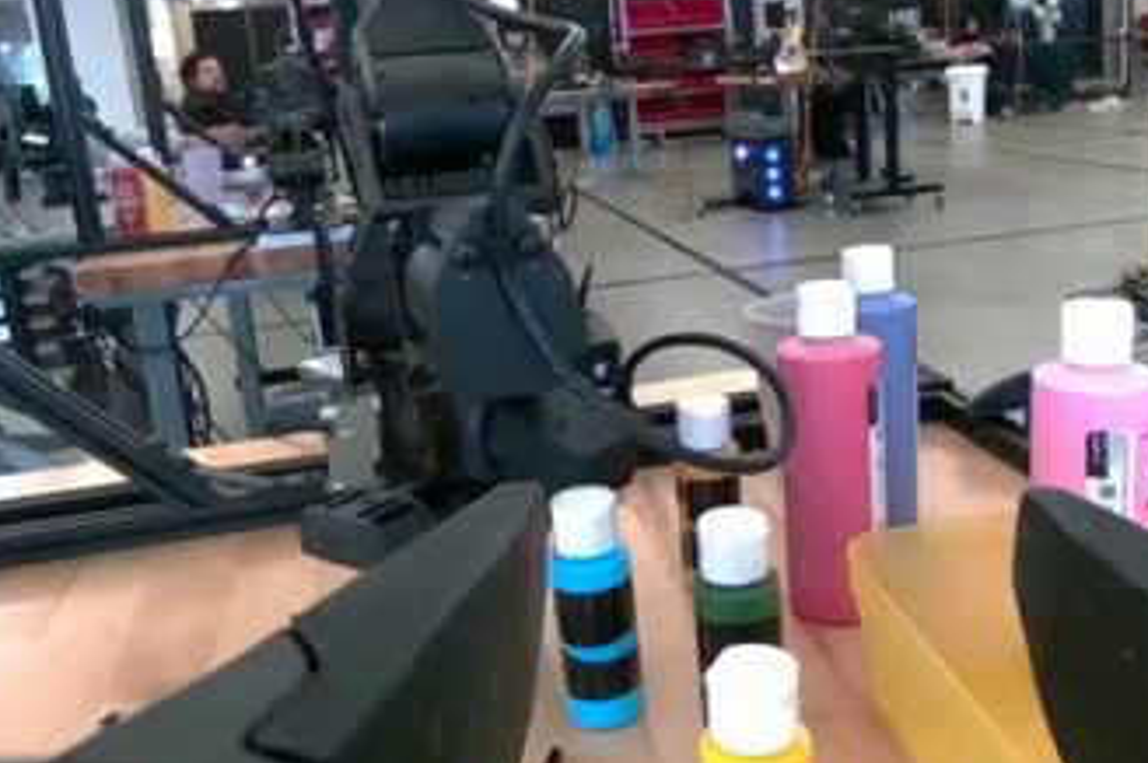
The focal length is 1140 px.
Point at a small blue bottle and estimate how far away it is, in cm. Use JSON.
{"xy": [596, 610], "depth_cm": 46.3}
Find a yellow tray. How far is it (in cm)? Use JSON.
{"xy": [953, 684], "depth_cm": 37.6}
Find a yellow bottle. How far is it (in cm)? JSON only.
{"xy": [757, 757], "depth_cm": 32.6}
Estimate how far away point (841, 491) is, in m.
0.532
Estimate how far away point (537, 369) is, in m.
0.438
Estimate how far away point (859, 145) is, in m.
5.463
